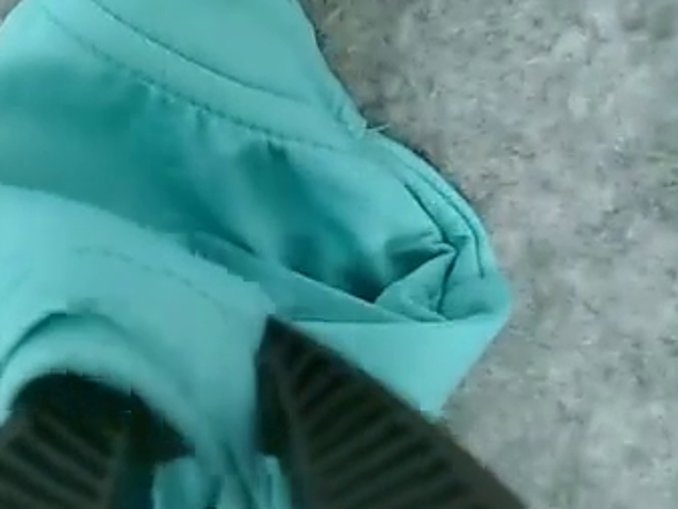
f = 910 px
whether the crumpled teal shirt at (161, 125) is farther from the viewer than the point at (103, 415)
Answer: Yep.
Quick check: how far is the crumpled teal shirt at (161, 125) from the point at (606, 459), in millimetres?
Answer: 117mm
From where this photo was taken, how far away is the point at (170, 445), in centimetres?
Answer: The camera is 12.0cm from the point at (170, 445).
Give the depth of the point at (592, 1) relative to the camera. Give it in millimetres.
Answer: Its depth is about 192mm.
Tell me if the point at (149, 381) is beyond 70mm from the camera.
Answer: Yep.
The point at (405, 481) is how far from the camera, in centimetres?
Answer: Roughly 9.7cm from the viewpoint.
